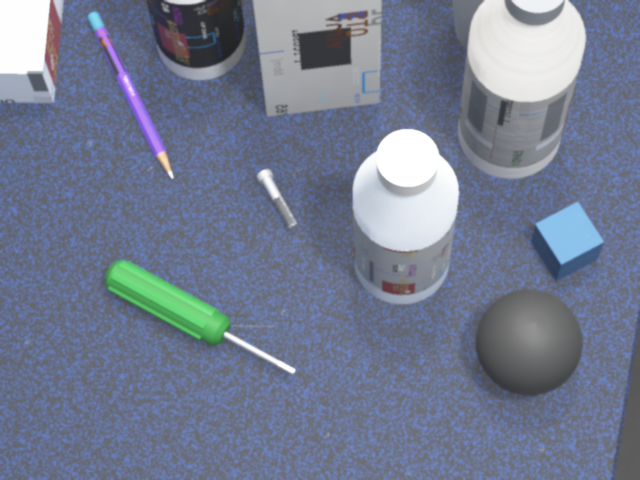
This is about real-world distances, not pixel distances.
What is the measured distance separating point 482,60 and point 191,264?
0.208m

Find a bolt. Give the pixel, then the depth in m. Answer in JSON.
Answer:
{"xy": [276, 197], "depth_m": 0.946}

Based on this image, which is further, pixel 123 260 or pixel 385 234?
pixel 123 260

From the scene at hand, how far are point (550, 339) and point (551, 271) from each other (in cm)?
7.7

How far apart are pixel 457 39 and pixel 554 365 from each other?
226 millimetres

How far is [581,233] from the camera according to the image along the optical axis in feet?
2.994

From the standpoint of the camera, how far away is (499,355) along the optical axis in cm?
86.8

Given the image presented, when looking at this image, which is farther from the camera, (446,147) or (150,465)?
(446,147)

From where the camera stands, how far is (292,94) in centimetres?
95.0

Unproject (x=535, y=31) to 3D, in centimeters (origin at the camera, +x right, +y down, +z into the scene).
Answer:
(10.7, -10.3, 82.5)

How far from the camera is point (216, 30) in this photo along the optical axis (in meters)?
0.935

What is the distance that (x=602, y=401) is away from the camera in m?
0.905

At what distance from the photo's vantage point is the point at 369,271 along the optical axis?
35.46 inches

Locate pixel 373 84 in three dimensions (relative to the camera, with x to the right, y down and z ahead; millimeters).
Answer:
(30, -89, 951)

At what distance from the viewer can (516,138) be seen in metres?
0.905

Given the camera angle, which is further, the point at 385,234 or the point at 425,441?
the point at 425,441

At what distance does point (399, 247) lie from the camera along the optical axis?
849mm

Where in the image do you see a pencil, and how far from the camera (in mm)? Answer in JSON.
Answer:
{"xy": [129, 90], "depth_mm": 975}

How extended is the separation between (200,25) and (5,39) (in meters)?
0.117
